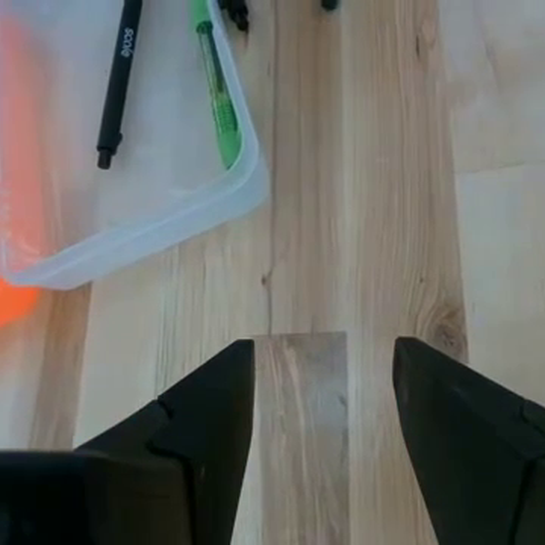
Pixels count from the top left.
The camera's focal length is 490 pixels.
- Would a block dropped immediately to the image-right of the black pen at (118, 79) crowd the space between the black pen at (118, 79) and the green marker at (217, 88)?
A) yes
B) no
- A
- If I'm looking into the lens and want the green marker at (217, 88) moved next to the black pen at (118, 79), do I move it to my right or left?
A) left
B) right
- B
